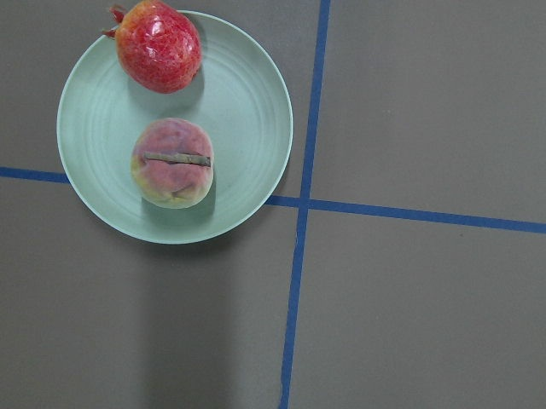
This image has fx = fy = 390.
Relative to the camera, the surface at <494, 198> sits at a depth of 414 mm.
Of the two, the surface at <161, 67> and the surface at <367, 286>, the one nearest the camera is the surface at <161, 67>.
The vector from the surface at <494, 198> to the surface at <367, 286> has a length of 164 mm.
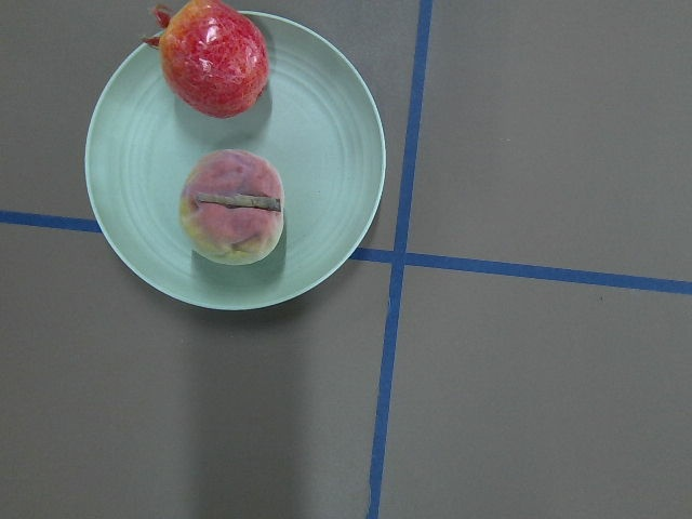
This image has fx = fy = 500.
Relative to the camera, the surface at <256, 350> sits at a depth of 406 mm.
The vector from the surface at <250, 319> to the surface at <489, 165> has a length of 233 mm.
